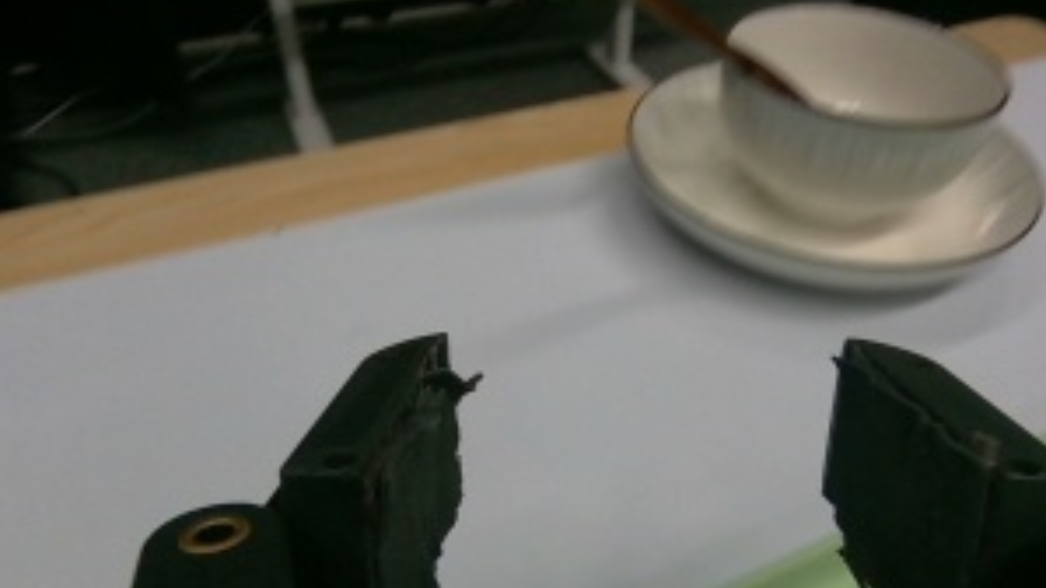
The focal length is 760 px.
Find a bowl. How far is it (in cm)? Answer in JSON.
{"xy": [848, 152], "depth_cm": 28.3}
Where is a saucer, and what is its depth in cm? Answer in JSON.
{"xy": [788, 257], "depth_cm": 28.4}
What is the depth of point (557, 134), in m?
0.444
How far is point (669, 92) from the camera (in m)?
0.378
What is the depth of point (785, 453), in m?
0.257
